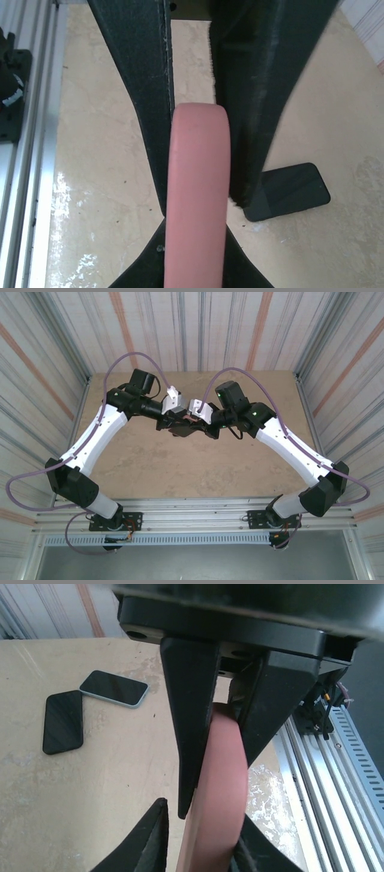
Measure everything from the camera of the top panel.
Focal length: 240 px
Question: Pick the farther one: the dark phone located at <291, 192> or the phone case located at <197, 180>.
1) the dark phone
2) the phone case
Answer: 1

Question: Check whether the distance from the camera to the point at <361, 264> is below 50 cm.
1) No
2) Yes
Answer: 2

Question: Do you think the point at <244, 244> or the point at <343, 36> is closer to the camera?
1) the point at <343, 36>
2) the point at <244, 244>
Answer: 2

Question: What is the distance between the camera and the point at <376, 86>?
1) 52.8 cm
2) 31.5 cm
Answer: 1

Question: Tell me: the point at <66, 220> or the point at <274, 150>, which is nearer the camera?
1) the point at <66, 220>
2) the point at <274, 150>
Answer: 1

